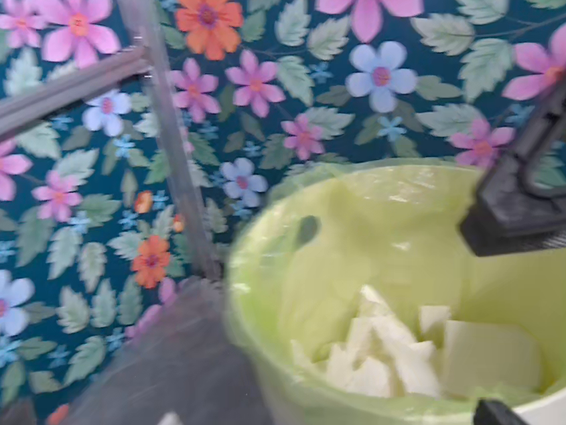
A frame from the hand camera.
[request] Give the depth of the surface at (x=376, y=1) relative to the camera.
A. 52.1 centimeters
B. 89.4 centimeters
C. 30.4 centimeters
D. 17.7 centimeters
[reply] A
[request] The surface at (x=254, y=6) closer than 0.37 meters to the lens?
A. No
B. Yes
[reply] A
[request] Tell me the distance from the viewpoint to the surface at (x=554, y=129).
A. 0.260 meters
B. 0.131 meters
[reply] B
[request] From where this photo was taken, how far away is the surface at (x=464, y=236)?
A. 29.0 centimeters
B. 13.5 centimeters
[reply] B
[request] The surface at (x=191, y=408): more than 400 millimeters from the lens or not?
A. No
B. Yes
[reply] B
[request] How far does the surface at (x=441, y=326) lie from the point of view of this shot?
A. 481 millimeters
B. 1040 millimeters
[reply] A
